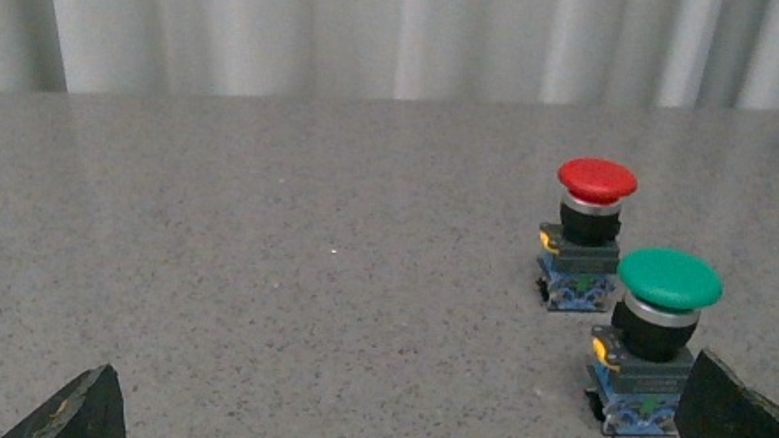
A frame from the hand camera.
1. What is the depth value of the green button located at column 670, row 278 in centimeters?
26.5 centimeters.
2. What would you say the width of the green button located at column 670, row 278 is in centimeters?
3.6 centimeters.
